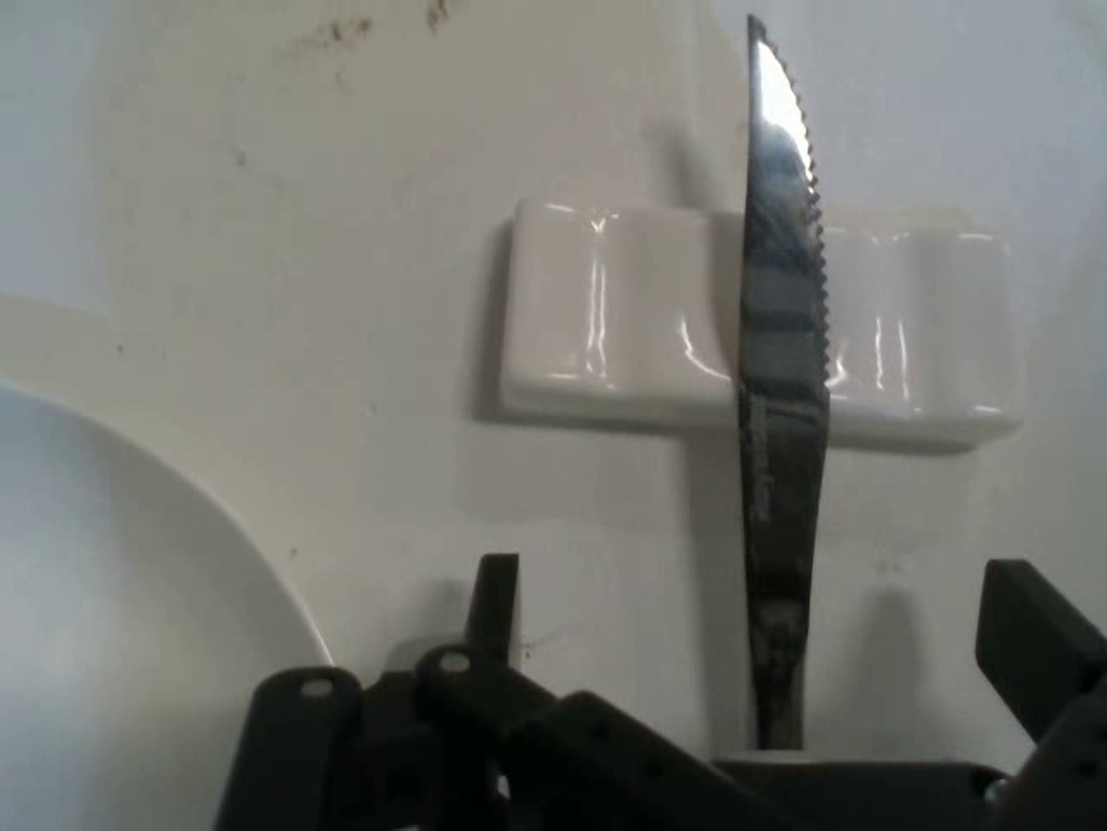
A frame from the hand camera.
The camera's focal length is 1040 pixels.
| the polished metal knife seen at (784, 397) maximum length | 13.7 centimetres |
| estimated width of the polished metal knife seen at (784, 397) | 1.6 centimetres |
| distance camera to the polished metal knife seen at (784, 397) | 19.6 centimetres |
